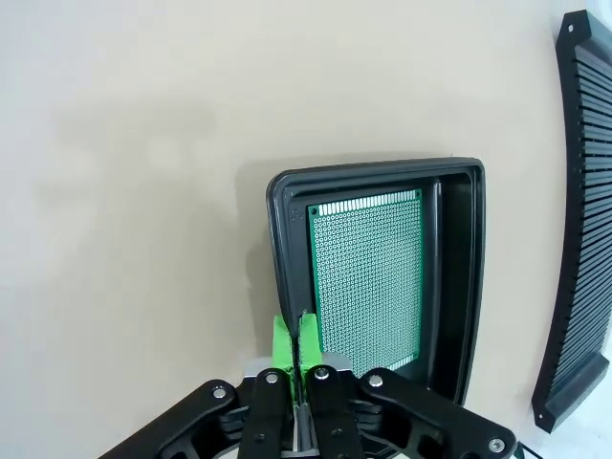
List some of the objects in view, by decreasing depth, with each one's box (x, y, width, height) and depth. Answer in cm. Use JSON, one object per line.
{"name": "black slotted plastic part", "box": [533, 11, 79, 421], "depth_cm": 32.1}
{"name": "green perforated circuit board", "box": [308, 189, 115, 187], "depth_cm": 17.5}

